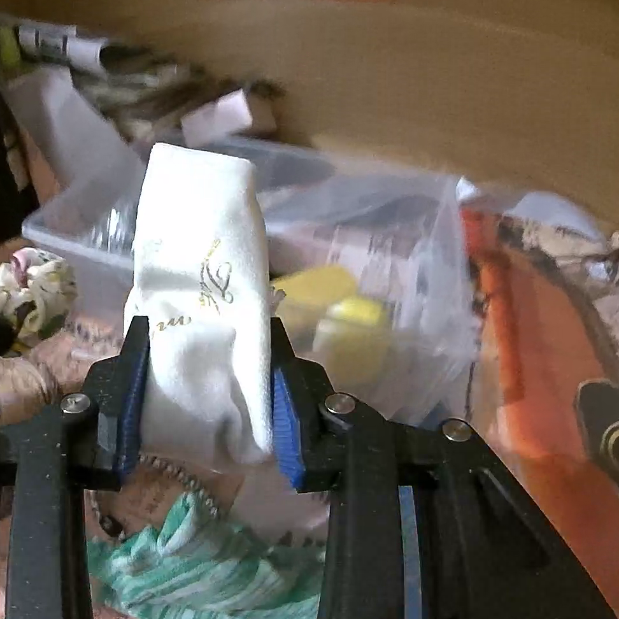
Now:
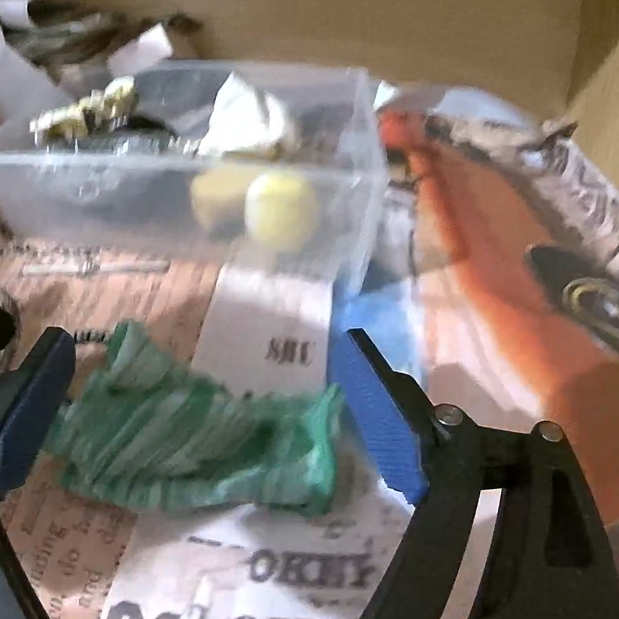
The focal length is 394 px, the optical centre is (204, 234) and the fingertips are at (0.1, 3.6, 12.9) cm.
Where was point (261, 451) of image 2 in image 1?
[290, 603]
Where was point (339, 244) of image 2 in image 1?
[402, 382]
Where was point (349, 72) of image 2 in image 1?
[438, 179]
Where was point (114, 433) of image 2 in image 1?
[160, 582]
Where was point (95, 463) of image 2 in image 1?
[136, 597]
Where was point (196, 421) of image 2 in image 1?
[242, 585]
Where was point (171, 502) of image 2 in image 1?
out of view
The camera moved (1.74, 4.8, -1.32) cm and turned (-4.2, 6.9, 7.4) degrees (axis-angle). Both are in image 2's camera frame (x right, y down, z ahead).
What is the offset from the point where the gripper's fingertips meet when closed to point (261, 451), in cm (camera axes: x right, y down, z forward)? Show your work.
Same point in image 1: (290, 603)
Lens distortion: too large to triangulate
Depth ~ 12.2 cm
Right of the camera ~ 2.0 cm
Down from the camera ~ 7.6 cm
From the fingertips = (right, down, depth) - fingertips = (2.0, 7.6, 12.2) - (0.1, 3.6, 12.9) = (1.9, 4.0, -0.7) cm
Between the fingers? no
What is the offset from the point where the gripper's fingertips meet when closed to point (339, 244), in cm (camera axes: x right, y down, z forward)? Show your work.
Same point in image 1: (402, 382)
Lens distortion: too large to triangulate
Depth ~ 19.2 cm
Right of the camera ~ 6.9 cm
Down from the camera ~ 0.5 cm
From the fingertips = (right, down, depth) - fingertips = (6.9, 0.5, 19.2) - (0.1, 3.6, 12.9) = (6.8, -3.1, 6.3) cm
Between the fingers? no
